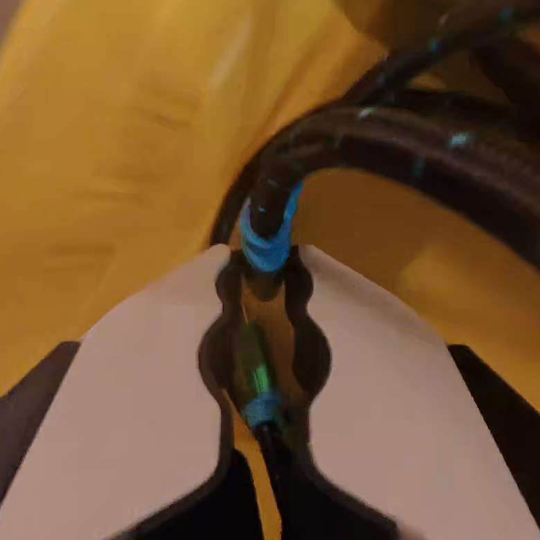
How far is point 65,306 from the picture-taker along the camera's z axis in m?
0.155

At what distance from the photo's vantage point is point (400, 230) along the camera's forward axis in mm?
177

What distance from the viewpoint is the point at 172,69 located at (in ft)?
0.434

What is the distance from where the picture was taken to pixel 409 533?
65mm

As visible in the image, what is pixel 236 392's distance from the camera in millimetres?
178

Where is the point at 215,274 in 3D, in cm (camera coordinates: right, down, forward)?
(-1.1, 0.1, 11.3)

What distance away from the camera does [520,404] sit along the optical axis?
83 millimetres

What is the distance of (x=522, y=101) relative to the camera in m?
0.151

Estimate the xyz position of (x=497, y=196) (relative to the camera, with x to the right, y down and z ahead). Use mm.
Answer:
(22, -7, 54)

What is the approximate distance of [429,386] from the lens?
8.6cm

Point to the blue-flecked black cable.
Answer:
(500, 155)
